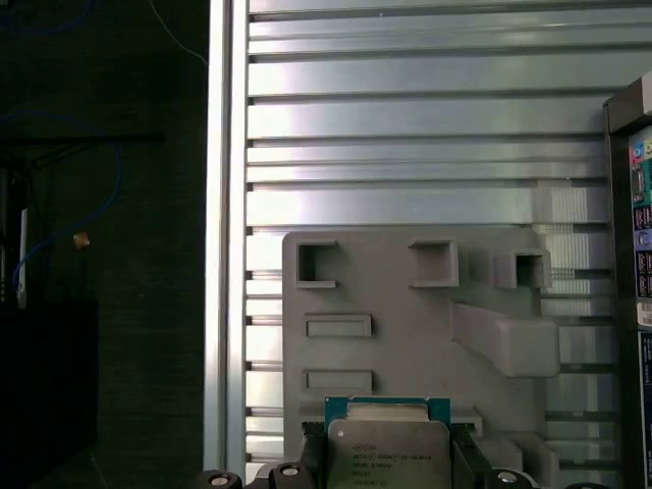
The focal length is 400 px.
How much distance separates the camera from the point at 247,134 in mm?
365

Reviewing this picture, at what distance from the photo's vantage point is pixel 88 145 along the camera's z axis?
1.181 m

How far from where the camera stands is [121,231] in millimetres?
1205

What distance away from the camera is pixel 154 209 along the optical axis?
1203 millimetres

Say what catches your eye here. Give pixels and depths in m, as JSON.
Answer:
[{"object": "grey tray", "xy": [408, 337], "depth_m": 0.339}, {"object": "cpu", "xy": [386, 448], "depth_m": 0.125}]

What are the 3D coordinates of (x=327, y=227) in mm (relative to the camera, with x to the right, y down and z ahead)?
(0, -19, 356)

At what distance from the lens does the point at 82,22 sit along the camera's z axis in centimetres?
125.7

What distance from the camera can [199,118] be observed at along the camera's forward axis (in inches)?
47.58

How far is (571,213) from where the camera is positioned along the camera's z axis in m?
0.343

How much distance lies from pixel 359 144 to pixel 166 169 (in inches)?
39.42

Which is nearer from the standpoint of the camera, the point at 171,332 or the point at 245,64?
the point at 245,64

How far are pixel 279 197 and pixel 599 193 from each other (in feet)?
0.908

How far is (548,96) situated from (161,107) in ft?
3.787

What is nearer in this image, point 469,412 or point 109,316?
point 469,412

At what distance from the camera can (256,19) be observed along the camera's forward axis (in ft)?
1.218

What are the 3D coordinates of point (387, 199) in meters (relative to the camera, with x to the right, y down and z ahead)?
(0.053, -0.044, 0.353)

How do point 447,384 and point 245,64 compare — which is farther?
point 245,64

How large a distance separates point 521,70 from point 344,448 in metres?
0.355
